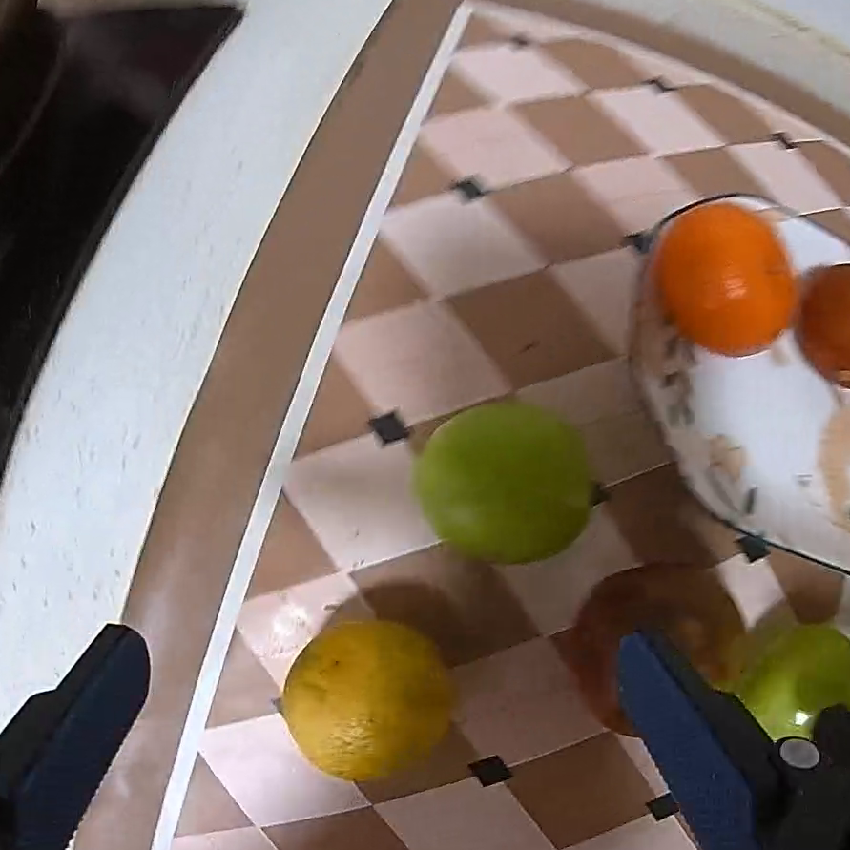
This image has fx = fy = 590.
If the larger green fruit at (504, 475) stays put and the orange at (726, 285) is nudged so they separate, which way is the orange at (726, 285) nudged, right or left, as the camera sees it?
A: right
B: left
A: right
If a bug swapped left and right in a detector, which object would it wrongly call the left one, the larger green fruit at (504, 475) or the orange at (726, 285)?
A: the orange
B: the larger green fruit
A: the orange
